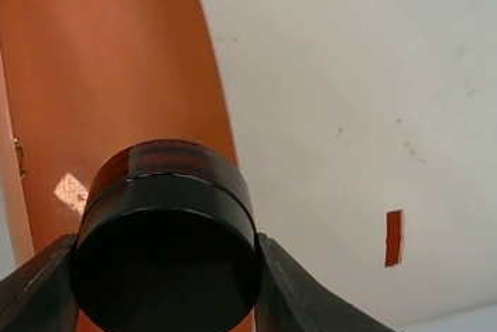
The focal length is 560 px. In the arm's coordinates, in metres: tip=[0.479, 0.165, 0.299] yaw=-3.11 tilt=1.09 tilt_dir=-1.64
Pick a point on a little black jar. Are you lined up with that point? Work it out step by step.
Little black jar: pixel (165, 266)
Spot straight below the gripper: (169, 249)
Error right in the picture ~ -0.003 m
Error up in the picture ~ -0.005 m
Picture right, in the arm's axes = (cos(yaw), sin(yaw)) = (cos(-3.11), sin(-3.11)) = (-1.000, -0.032)
Picture up, in the arm's axes = (-sin(yaw), cos(yaw)) = (0.032, -1.000)
Move = error right * picture right + error up * picture up = -0.003 * (-1.000, -0.032) + (-0.005) * (0.032, -1.000) = (0.003, 0.005) m
Target = tip + move = (0.479, 0.165) + (0.003, 0.005) = (0.482, 0.170) m
Length of the move = sqrt(0.003**2 + 0.005**2) = 0.006 m
Lined up (within 0.02 m)? 0.006 < 0.02, so yes
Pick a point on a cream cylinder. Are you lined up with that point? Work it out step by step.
Cream cylinder: pixel (404, 81)
Spot straight below the gripper: (169, 249)
Error right in the picture ~ 0.087 m
Error up in the picture ~ 0.064 m
Picture right, in the arm's axes = (cos(yaw), sin(yaw)) = (cos(-3.11), sin(-3.11)) = (-1.000, -0.032)
Picture up, in the arm's axes = (-sin(yaw), cos(yaw)) = (0.032, -1.000)
Move = error right * picture right + error up * picture up = 0.087 * (-1.000, -0.032) + 0.064 * (0.032, -1.000) = (-0.085, -0.067) m
Target = tip + move = (0.479, 0.165) + (-0.085, -0.067) = (0.394, 0.098) m
Length of the move = sqrt((-0.085)**2 + (-0.067)**2) = 0.108 m
Lined up (within 0.02 m)? 0.108 >= 0.02, so no
